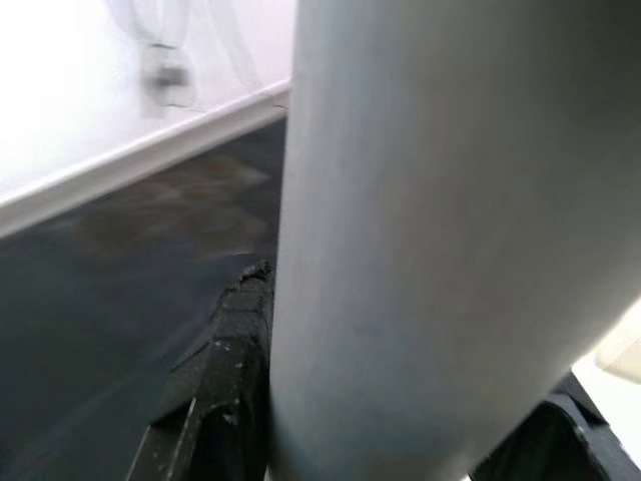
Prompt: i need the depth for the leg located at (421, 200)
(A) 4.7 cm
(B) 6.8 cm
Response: (A)

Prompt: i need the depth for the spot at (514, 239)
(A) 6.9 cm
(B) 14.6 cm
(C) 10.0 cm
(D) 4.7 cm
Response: (D)

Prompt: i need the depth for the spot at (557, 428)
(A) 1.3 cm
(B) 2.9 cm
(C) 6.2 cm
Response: (C)

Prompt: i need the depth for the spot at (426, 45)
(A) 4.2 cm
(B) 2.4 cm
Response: (A)

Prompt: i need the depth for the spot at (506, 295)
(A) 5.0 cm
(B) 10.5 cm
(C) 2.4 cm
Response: (A)

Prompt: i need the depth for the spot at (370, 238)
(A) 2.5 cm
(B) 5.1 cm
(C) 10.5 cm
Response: (B)

